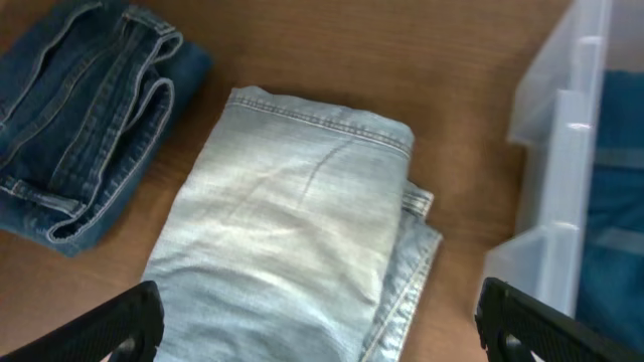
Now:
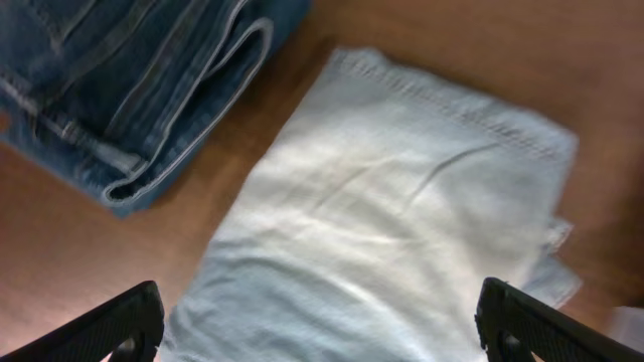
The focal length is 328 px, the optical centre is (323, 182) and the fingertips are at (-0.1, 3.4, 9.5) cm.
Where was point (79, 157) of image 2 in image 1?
[27, 209]
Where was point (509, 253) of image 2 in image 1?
[375, 223]
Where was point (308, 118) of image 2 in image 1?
[214, 146]
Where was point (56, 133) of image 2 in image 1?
[6, 192]
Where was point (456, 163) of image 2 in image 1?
[329, 160]
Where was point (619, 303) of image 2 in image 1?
[486, 249]
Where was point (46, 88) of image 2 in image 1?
out of view
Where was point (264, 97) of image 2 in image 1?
[186, 138]
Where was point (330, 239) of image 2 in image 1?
[243, 240]
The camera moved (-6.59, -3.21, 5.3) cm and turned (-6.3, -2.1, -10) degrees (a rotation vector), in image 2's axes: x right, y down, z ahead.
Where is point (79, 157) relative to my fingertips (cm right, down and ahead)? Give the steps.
Match in image 1: (27, 209)
Lens distortion: small
Corrected for the turn = (27, 209) rotated by (6.3, 2.1, 10) degrees = (49, 123)
Disparity in y = 123 - 157 = -34 px
Pixels from centre = 123 - 182 = -59 px
Depth = (focal length × move down - pixels from centre × move ahead) / disparity = (328 × (-3.21) - (-59) × 5.3) / (-34) = (-1052.88 - (-312.7)) / (-34) = -740.18 / (-34) = 21.8 cm
Right of the camera ≈ -16.4 cm
Down from the camera ≈ -1.7 cm
Offset = (right, down, depth) - fingertips = (-16.4, -1.7, 21.8) - (-0.1, 3.4, 9.5) = (-16.3, -5.1, 12.3) cm
If I closed now, would that point be between the fingertips? no
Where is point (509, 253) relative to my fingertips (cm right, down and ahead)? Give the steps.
Match in image 1: (375, 223)
Lens distortion: small
Corrected for the turn = (375, 223) rotated by (6.3, 2.1, 10) degrees = (382, 196)
Disparity in x = 382 - 509 = -127 px
Pixels from centre = 382 - 323 = 59 px
Depth = (focal length × move right - pixels from centre × move ahead) / disparity = (328 × (-6.59) - 59 × 5.3) / (-127) = (-2161.52 - 312.7) / (-127) = -2474.22 / (-127) = 19.5 cm
Right of the camera = (x - centre x) × depth / focal length = (509 - 323) × 19.5 / 328 = 11.1 cm
Down from the camera = (y - centre y) × depth / focal length = (253 - 182) × 19.5 / 328 = 4.2 cm
Offset = (right, down, depth) - fingertips = (11.1, 4.2, 19.5) - (-0.1, 3.4, 9.5) = (11.2, 0.8, 10.0) cm
If I closed now, would that point be between the fingertips? no
